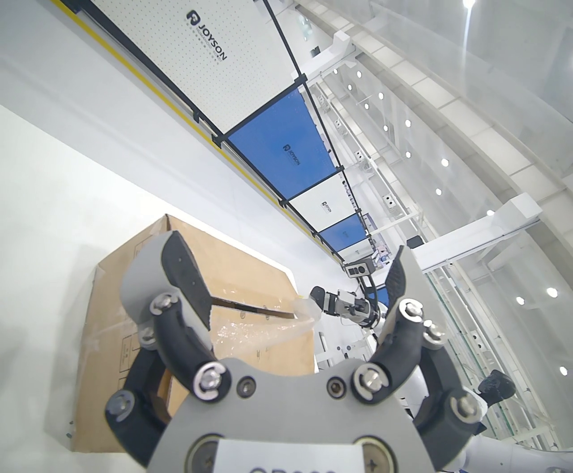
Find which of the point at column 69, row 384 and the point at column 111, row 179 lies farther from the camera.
Measured from the camera, the farther of the point at column 69, row 384 and the point at column 111, row 179 is the point at column 111, row 179.
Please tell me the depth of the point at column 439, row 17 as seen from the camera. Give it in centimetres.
The z-distance from the camera to the point at column 439, row 17 is 384.3 cm.
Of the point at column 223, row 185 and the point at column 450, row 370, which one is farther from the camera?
Checking the point at column 450, row 370 against the point at column 223, row 185, the farther from the camera turns out to be the point at column 223, row 185.
